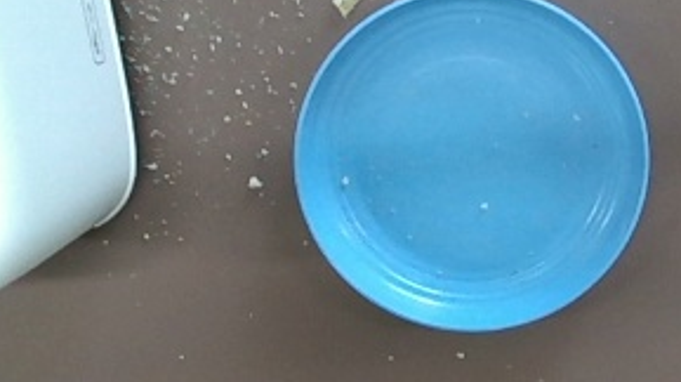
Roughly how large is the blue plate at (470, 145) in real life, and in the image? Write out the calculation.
Physical size ~ 19.7 cm
Opposite edges: (348, 35), (595, 282)
Size in pixels = sqrt((595 - 348)**2 + (282 - 35)**2) = 349 px
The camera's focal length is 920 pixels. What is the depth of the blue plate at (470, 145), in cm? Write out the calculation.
Depth = focal length * physical size / size in pixels = 920 * 19.7 / 349 = 51.9 cm
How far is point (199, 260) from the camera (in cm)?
55.7
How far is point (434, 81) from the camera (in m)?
0.52
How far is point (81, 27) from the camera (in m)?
0.47
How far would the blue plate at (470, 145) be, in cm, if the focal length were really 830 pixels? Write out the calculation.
Depth = focal length * physical size / size in pixels = 830 * 19.7 / 349 = 46.9 cm
